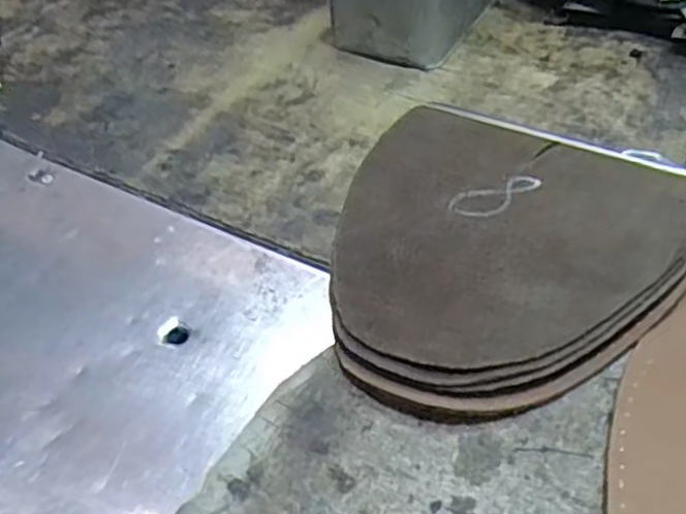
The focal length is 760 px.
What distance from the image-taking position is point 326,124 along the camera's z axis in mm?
603

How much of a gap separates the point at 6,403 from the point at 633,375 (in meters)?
0.339

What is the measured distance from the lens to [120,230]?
0.521 meters

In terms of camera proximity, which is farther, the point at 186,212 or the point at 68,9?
the point at 68,9

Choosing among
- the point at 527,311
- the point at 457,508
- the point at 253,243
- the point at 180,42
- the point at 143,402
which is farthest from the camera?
the point at 180,42

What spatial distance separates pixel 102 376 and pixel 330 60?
35.4cm

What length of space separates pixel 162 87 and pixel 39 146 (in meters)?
0.114

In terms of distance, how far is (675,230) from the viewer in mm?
339

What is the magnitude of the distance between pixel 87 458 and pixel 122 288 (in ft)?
0.389

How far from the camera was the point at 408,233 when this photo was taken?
1.179 ft

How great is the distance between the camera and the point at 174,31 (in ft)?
2.381

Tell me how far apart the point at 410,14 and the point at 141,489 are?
0.408 meters

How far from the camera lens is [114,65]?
0.688 metres

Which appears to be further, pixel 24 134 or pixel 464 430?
pixel 24 134

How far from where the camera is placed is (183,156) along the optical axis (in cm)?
59.1

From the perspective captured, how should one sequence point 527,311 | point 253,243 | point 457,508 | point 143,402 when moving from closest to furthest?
point 457,508 < point 527,311 < point 143,402 < point 253,243

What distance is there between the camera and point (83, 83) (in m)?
0.671

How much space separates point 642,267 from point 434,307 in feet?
0.301

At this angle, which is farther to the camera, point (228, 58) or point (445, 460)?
point (228, 58)

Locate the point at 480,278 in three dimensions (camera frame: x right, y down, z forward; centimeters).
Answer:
(6.2, 1.0, 33.9)

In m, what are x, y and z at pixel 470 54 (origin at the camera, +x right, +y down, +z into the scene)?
(0.111, -0.176, 0.661)

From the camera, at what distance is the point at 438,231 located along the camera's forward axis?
1.174ft

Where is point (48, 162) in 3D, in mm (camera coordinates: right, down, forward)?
(-228, -73, 594)
